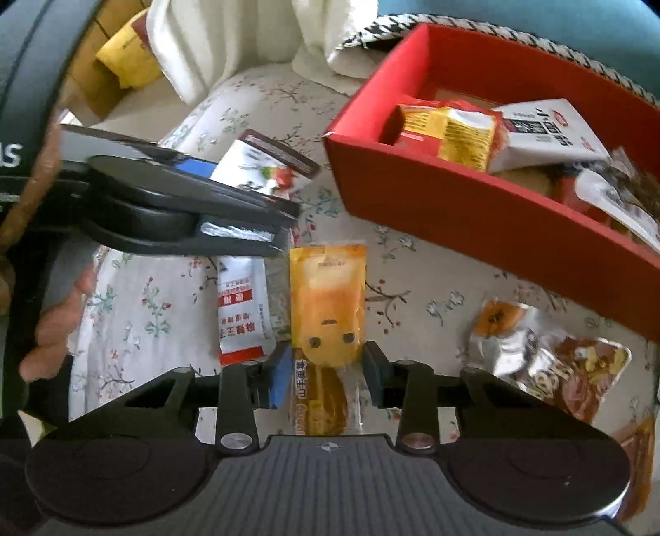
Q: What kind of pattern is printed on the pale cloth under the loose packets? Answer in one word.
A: Floral
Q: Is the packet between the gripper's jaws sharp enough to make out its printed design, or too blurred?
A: Sharp enough
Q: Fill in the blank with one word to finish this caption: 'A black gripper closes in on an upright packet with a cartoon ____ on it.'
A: face
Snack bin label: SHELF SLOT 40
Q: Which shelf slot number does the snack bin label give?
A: Slot 40
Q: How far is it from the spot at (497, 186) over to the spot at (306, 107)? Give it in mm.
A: 214 mm
